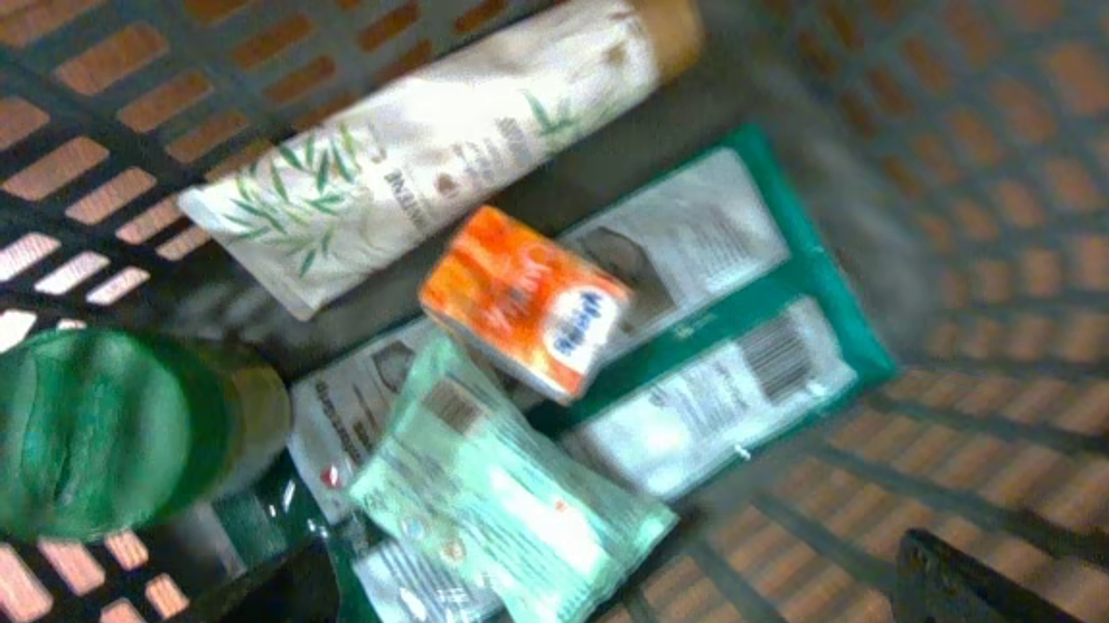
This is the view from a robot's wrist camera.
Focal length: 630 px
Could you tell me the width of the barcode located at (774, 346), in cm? 2.8 cm
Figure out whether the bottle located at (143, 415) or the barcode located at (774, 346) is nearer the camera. The bottle
